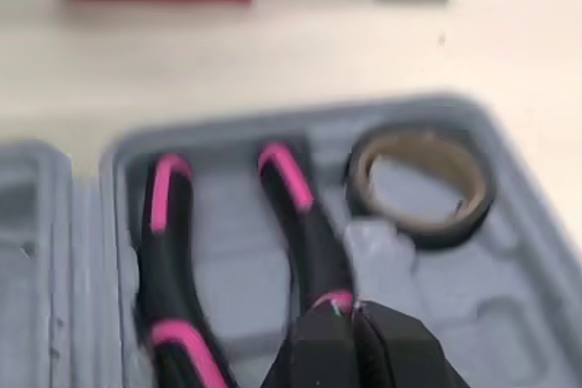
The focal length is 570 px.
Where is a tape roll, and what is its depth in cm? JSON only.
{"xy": [439, 152], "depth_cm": 17.7}
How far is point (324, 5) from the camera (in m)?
0.241
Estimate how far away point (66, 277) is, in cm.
13.9
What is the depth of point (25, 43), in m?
0.224
